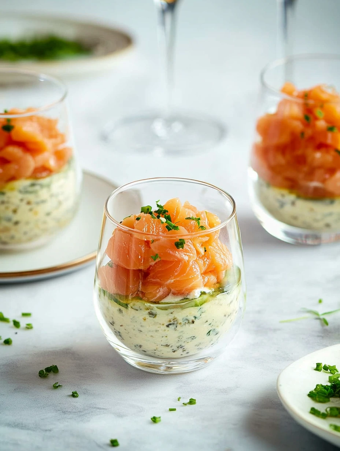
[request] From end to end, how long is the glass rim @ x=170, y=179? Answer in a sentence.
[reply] I'd say 5.8 centimeters.
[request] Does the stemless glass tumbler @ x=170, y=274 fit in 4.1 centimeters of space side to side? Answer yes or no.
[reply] no
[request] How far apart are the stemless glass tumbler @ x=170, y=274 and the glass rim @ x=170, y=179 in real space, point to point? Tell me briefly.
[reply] Just about 6.2 centimeters.
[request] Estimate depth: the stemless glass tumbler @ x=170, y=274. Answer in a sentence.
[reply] Its depth is about 38.0 centimeters.
